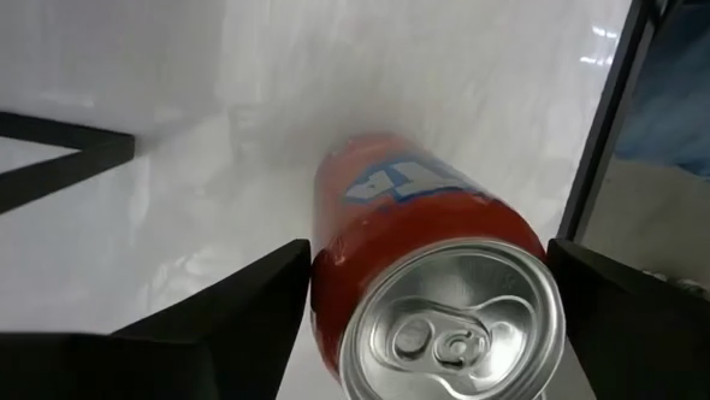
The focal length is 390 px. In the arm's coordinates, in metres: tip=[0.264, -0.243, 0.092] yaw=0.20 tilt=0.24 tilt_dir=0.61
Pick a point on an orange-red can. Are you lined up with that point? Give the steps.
Orange-red can: at (409, 209)
Going straight down, the gripper lands at: (424, 255)
Error right in the image ≈ -0.009 m
Error up in the image ≈ 0.019 m
Image right, in the arm's axes = (cos(yaw), sin(yaw)) = (cos(0.20), sin(0.20)) = (0.980, 0.199)
Image up, in the arm's axes = (-sin(yaw), cos(yaw)) = (-0.199, 0.980)
Move = error right × image right + error up × image up = -0.009 × (0.980, 0.199) + 0.019 × (-0.199, 0.980) = (-0.013, 0.017) m
Target = tip + move = (0.264, -0.243) + (-0.013, 0.017) = (0.251, -0.226) m
Length of the move = √((-0.013)² + 0.017²) = 0.021 m
Lined up (within 0.02 m)? 0.021 ≥ 0.02, so no
